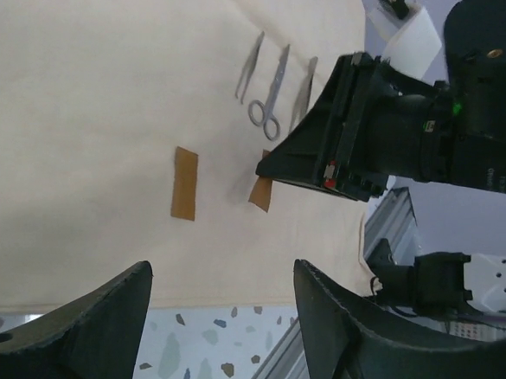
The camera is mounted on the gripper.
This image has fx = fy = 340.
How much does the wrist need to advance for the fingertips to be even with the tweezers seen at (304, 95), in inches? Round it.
Roughly 13 inches.
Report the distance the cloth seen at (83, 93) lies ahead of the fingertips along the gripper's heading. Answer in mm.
Roughly 129 millimeters.
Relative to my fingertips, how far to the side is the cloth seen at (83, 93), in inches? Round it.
4 inches to the left.
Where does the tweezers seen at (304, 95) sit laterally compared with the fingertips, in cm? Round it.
9 centimeters to the right.
